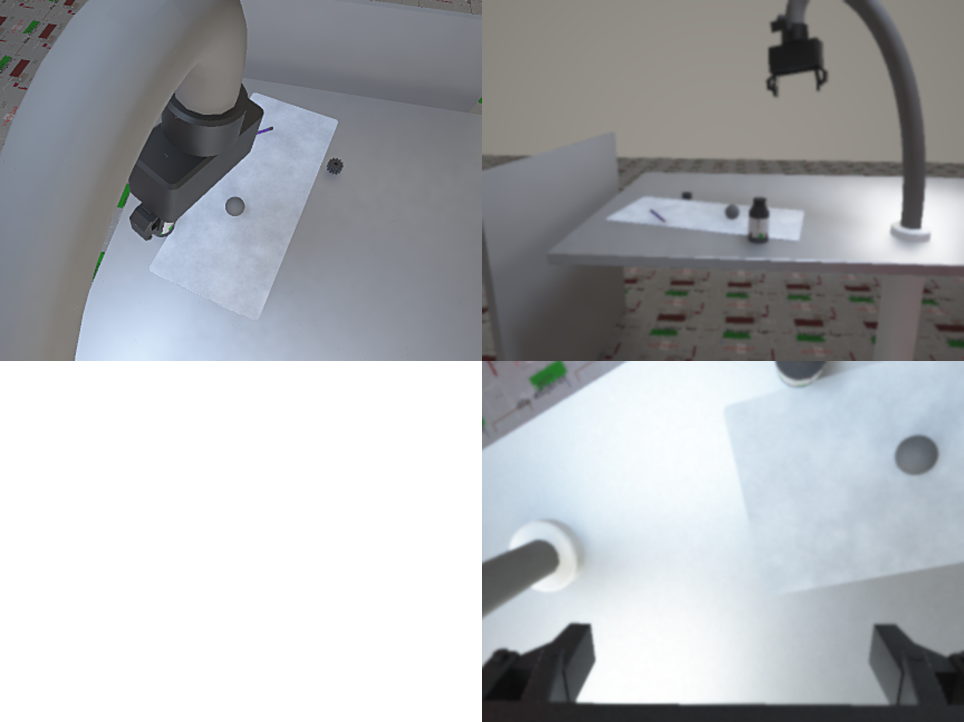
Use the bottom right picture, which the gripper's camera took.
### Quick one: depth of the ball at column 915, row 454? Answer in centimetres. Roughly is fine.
39

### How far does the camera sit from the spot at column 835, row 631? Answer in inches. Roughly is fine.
19

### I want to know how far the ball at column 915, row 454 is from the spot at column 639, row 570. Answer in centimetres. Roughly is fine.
33

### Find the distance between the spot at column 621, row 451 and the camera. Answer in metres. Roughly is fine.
0.47

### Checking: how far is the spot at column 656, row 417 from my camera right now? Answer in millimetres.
458

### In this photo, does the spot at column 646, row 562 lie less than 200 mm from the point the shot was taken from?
No.

